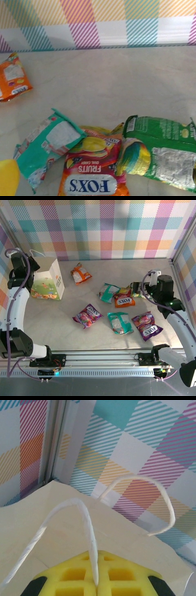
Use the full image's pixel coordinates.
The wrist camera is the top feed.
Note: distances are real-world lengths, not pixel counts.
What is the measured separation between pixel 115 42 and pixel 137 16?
105mm

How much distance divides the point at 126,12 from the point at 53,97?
0.989ft

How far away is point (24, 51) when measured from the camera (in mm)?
668

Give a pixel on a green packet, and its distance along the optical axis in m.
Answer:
(165, 150), 0.302 m

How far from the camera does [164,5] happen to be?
43.9cm

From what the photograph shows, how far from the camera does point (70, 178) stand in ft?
1.05

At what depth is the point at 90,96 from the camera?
1.493 feet

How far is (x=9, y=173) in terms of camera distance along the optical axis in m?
0.09

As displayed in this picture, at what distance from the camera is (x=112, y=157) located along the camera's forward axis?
1.034 ft

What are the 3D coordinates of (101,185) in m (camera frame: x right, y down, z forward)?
(0.006, 0.148, 0.294)

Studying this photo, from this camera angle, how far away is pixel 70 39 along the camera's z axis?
0.58m

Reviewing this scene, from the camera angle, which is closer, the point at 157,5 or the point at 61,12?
the point at 157,5

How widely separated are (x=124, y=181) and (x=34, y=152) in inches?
6.95

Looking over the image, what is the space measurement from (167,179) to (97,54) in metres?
0.40

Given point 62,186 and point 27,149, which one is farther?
point 27,149

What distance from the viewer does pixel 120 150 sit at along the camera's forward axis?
1.052 feet

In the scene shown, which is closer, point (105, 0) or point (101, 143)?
point (101, 143)

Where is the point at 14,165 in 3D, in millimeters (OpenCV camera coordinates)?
(-43, 35, 91)
